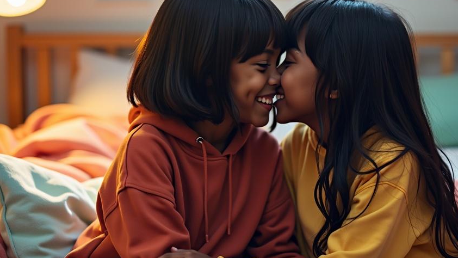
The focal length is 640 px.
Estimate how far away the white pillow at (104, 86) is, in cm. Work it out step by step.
Opposite edges: (70, 93), (130, 105)
Real span ≈ 22.8 cm
Span in the image = √((130 - 70)² + (105 - 93)²) = 61 px
Distance from the camera = focal length × real span / span in the image = 640 × 22.8 / 61 = 239.2 cm
